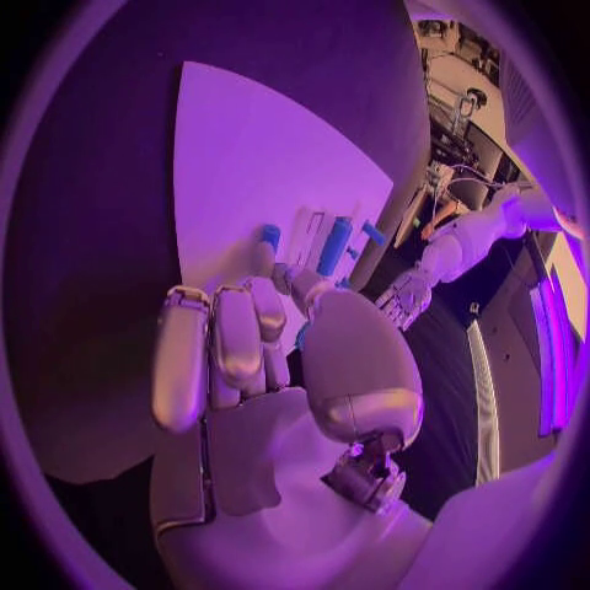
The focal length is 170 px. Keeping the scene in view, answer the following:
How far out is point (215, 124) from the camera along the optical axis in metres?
0.065

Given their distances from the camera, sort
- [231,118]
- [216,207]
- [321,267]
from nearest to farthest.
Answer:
1. [231,118]
2. [216,207]
3. [321,267]

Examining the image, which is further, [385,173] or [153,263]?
[385,173]

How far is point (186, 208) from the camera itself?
0.264ft

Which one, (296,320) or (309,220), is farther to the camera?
(296,320)

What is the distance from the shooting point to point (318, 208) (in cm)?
16.9

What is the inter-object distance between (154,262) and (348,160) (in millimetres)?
198

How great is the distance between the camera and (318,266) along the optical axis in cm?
20.6

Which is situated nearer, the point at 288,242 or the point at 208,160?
the point at 208,160

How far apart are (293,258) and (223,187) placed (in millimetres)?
107

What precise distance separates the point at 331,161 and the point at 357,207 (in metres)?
0.107

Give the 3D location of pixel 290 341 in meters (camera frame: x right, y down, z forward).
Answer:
(-0.001, 0.081, 0.349)

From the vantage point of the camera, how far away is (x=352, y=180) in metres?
0.182

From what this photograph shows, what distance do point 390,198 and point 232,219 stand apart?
1.264 feet

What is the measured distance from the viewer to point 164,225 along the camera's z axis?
0.077m

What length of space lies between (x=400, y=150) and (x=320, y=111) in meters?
0.253

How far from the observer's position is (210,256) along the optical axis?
0.112 meters

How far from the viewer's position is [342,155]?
0.147 metres

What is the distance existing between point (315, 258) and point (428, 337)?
175.8cm

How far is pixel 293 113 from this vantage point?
0.089 meters

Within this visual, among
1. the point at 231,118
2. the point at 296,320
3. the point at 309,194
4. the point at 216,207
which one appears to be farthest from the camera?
the point at 296,320

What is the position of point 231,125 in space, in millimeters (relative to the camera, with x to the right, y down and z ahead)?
(-33, -75, 71)

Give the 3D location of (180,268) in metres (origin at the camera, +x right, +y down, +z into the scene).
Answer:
(-0.076, -0.014, 0.098)
